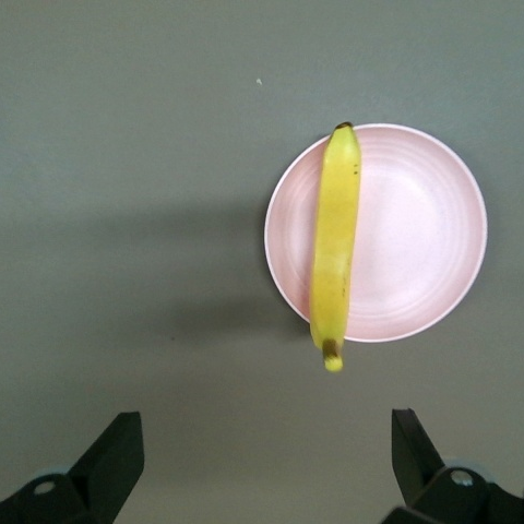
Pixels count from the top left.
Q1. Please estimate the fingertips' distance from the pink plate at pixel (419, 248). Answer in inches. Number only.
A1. 10.8

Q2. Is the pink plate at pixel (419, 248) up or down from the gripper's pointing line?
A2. up

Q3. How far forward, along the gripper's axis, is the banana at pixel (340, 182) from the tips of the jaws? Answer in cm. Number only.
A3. 19.1

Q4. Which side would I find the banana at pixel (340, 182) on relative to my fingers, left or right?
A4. right

